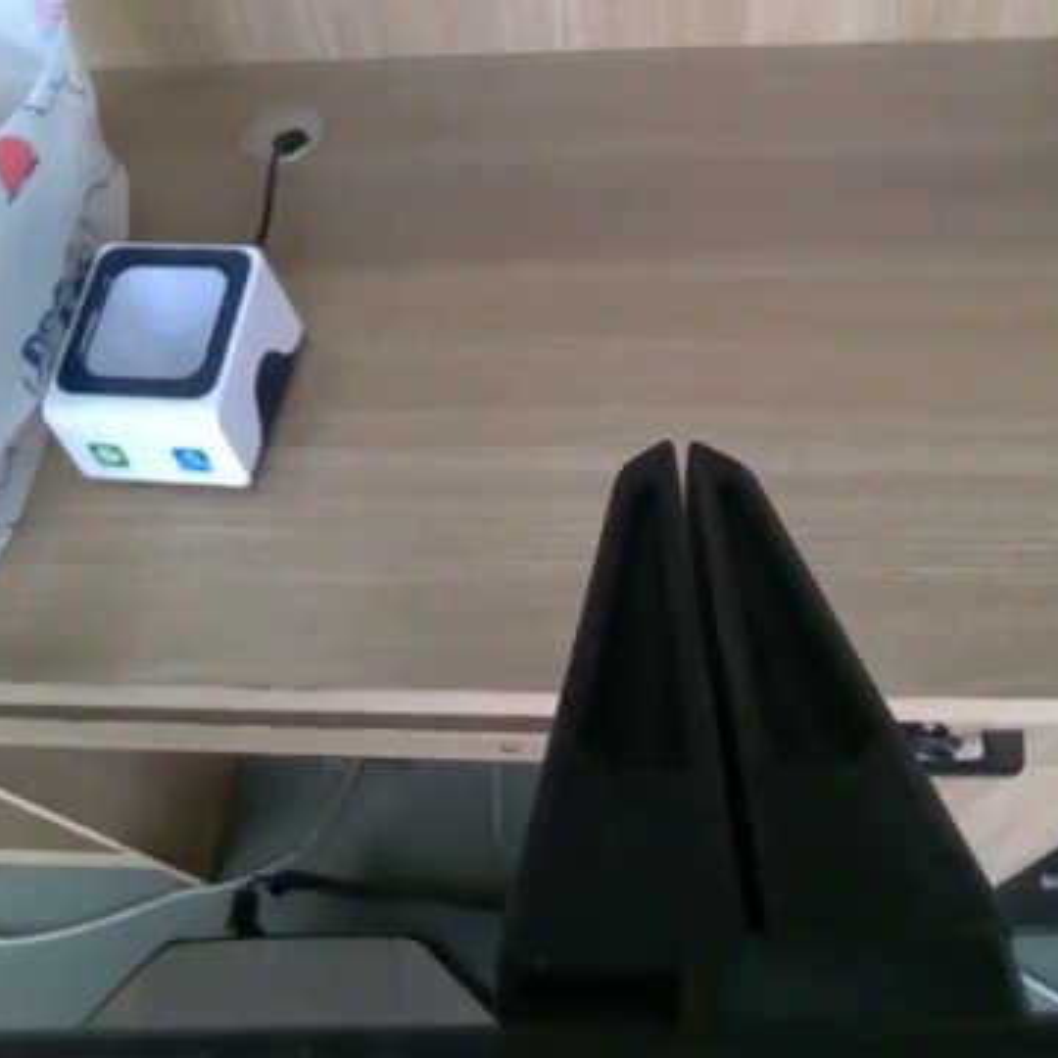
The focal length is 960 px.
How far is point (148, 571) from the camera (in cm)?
46.8
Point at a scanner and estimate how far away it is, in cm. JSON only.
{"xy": [166, 360], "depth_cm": 46.7}
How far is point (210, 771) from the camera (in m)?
1.11
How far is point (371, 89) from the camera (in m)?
0.67
